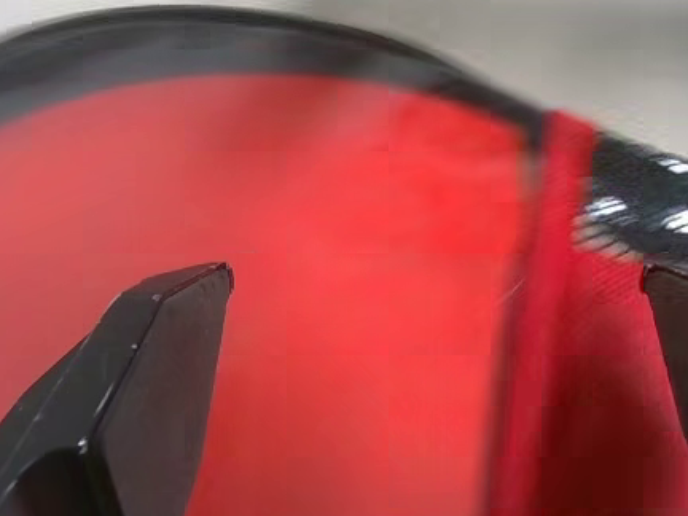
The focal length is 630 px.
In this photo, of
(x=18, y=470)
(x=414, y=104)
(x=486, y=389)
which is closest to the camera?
(x=18, y=470)

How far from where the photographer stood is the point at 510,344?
109 millimetres

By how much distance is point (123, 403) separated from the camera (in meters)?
0.066

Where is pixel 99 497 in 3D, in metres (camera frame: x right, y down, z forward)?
(-0.024, 0.023, 0.063)

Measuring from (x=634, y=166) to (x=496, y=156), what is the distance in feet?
0.103

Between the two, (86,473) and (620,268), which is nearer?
(86,473)

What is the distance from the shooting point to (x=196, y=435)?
84 mm

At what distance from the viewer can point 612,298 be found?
11.6 centimetres

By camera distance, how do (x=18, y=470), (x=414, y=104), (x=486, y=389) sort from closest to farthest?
(x=18, y=470)
(x=486, y=389)
(x=414, y=104)

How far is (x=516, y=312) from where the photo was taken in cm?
11.2

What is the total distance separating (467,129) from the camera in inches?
5.80

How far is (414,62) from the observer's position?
165mm

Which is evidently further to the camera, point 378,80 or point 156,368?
point 378,80

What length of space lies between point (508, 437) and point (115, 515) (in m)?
0.060

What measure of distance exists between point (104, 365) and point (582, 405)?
0.075m

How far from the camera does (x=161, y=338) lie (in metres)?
0.075

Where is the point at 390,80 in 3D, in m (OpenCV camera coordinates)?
(0.012, -0.046, 0.162)

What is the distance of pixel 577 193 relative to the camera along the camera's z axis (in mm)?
136

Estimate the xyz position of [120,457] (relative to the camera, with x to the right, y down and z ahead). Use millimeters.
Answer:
(-22, 20, 65)

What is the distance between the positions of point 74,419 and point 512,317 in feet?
0.244
